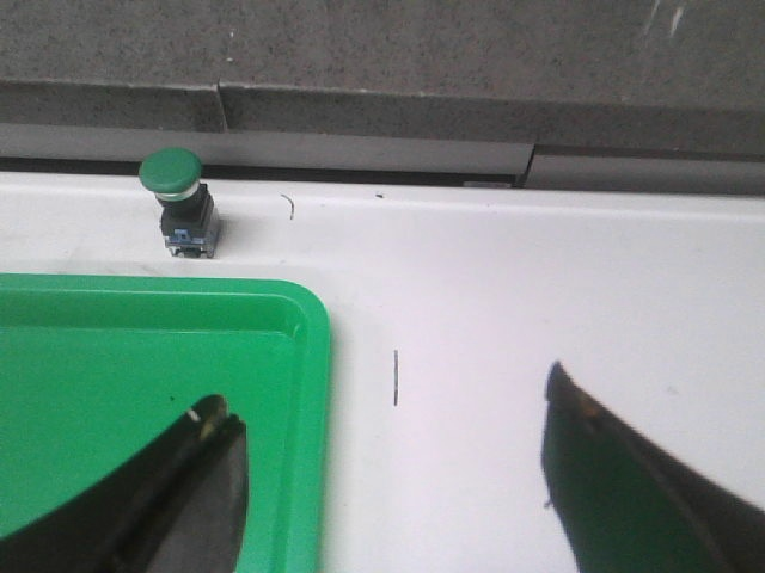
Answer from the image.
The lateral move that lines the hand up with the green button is 5.3 in left.
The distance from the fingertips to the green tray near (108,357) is 12.1 in.
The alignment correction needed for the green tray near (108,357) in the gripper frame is 6.8 in left and 4.3 in down.
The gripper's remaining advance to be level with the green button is 10.5 in.
